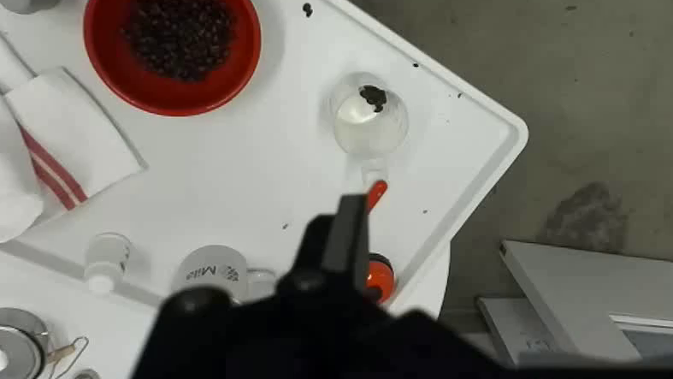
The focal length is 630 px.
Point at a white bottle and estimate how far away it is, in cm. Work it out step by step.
Location: (111, 247)
Edge pixels: (85, 257), (125, 269)
Size in the image = √((125 − 85)² + (269 − 257)²) = 42 px
True size ≈ 4.9 cm
Distance = focal length × true size ÷ size in the image = 630 × 4.9 ÷ 42 = 73.5 cm
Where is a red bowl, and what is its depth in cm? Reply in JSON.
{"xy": [172, 97], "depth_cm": 65.6}
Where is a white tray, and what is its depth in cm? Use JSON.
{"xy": [251, 170], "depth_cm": 73.6}
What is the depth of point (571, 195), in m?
1.81
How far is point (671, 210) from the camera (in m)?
1.92
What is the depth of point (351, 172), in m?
0.77
